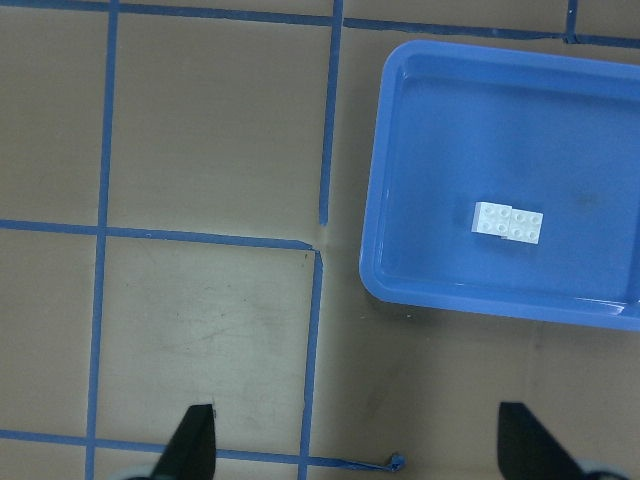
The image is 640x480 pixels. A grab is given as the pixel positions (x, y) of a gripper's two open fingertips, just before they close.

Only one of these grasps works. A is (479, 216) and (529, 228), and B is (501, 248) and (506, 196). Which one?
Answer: B

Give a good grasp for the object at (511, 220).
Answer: [[498, 247], [509, 197]]

